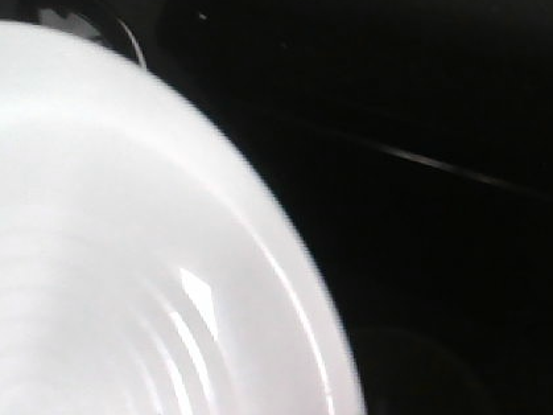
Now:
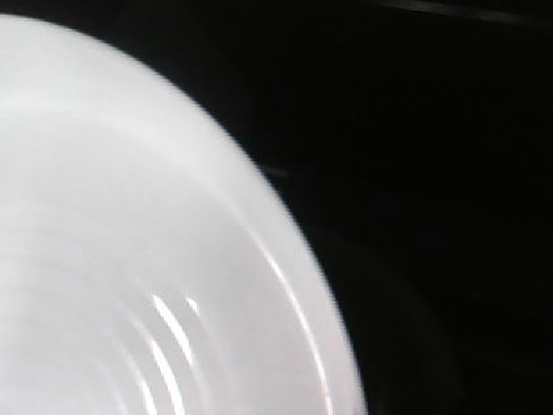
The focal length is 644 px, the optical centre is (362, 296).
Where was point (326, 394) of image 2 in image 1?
moved
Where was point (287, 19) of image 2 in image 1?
hidden
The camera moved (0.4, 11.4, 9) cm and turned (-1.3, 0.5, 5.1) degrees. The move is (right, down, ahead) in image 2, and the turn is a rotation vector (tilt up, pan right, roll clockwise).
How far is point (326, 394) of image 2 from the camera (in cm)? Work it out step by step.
Match in image 1: it moved, so can't triangulate
Depth: about 13.2 cm
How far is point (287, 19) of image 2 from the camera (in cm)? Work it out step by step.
Match in image 1: hidden, so can't triangulate
Depth: about 20.0 cm
